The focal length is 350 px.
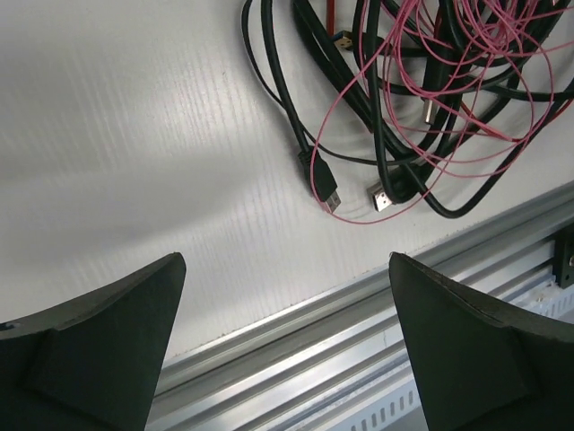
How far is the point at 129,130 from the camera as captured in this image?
17.9 centimetres

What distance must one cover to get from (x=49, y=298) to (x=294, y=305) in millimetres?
148

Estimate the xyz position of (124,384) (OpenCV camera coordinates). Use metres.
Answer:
(-0.043, 0.044, 0.098)

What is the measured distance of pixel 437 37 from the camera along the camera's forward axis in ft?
0.659

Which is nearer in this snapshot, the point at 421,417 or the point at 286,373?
the point at 286,373

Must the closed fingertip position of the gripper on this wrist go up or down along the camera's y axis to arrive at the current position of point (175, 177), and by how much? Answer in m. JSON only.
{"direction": "up", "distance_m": 0.044}

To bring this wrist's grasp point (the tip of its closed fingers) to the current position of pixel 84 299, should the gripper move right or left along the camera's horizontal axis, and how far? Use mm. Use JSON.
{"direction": "left", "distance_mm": 52}

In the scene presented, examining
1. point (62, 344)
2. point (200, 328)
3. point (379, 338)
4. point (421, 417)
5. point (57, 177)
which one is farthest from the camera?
point (421, 417)

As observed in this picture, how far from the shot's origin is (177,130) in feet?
0.615

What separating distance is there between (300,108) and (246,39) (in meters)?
0.050

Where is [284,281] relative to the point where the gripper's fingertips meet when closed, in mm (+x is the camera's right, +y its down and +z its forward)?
(5, 21, 92)

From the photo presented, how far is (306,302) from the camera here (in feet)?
0.833

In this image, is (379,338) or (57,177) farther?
(379,338)

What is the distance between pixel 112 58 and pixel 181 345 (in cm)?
16.9

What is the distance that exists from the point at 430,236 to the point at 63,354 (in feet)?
0.883

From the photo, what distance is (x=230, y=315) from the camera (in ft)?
0.766

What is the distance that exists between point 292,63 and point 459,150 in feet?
0.501

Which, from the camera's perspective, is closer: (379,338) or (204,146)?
(204,146)

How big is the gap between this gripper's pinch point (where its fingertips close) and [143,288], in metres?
0.057

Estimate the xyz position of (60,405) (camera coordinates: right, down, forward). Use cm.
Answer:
(-4.5, 3.7, 7.2)

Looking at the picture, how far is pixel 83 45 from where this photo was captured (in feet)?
0.531

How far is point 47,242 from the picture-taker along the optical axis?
181mm

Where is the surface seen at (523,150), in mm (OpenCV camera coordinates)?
(196, -61, 272)

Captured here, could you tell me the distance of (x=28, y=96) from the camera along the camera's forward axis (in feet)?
0.525

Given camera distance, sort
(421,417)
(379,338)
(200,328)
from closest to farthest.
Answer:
(200,328), (379,338), (421,417)

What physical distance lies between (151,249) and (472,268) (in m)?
0.275

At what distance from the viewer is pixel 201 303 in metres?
0.223
